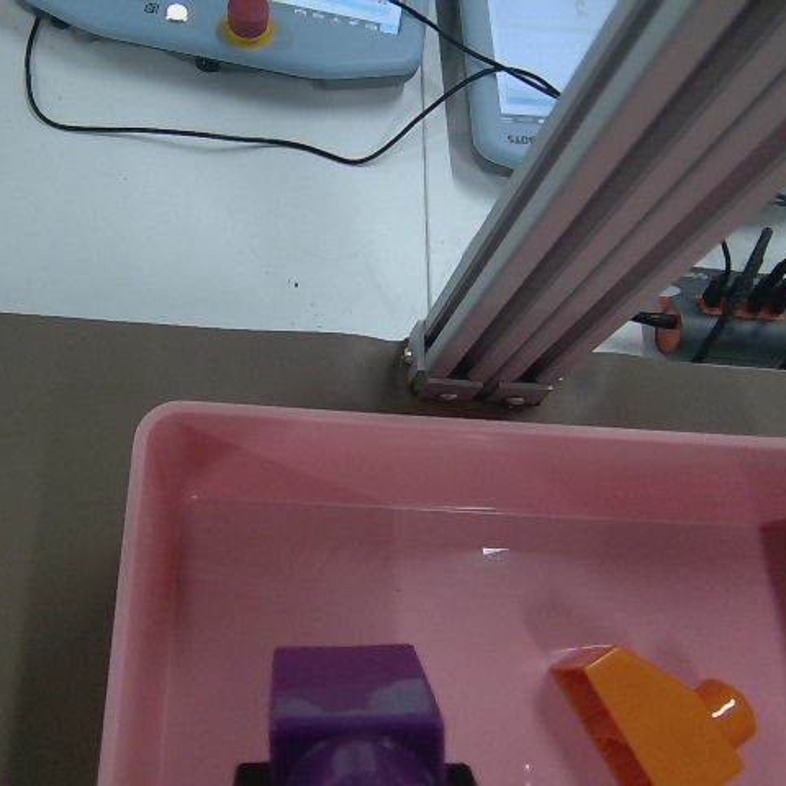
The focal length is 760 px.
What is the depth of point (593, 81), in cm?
19.7
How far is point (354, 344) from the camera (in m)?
0.373
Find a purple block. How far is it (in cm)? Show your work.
Location: (356, 719)
Endpoints: (271, 715), (439, 715)
Span in the image = 439 - 271 = 168 px
Physical span ~ 3.2 cm
Distance from the camera = focal length * physical span / span in the image = 760 * 3.2 / 168 = 14.5 cm
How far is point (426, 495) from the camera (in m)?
0.335
